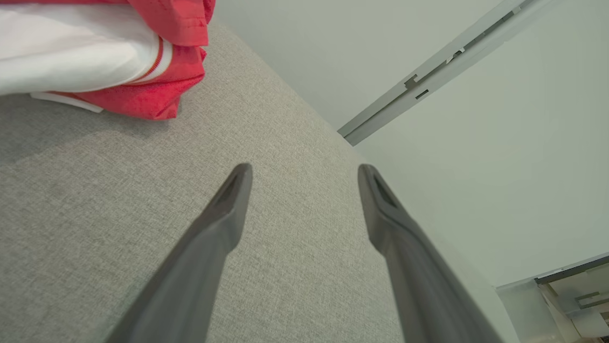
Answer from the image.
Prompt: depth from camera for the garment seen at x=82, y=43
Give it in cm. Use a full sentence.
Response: The garment seen at x=82, y=43 has a depth from the camera of 13.0 centimetres.

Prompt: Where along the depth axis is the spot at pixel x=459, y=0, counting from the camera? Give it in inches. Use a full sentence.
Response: The spot at pixel x=459, y=0 is at a depth of 21.1 inches.

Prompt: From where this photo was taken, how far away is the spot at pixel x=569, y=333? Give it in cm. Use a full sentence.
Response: The estimated depth of the spot at pixel x=569, y=333 from the camera is 304.3 centimetres.

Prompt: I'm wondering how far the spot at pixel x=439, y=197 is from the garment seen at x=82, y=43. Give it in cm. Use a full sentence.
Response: The real-world distance between the garment seen at x=82, y=43 and the spot at pixel x=439, y=197 is approximately 94.0 centimetres.

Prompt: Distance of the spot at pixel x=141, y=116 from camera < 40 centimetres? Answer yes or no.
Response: yes

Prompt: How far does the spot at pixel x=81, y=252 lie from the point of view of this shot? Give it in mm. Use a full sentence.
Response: The camera sees the spot at pixel x=81, y=252 at a depth of 135 millimetres.

